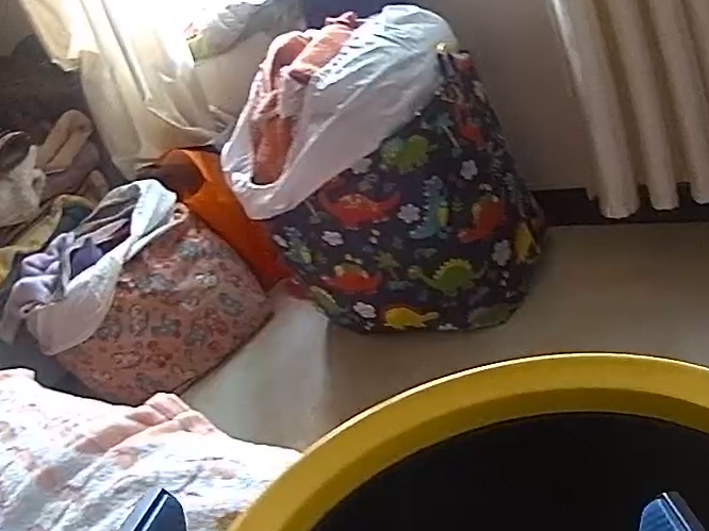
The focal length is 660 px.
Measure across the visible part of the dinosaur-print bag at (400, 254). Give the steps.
True size ≈ 49.6 cm
Endpoints: (333, 320), (507, 150)
Apparent size = sqrt((507 - 333)^2 + (320 - 150)^2) = 243 px
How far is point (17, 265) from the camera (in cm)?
155.1
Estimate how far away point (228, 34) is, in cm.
157.7
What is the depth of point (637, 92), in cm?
105.6
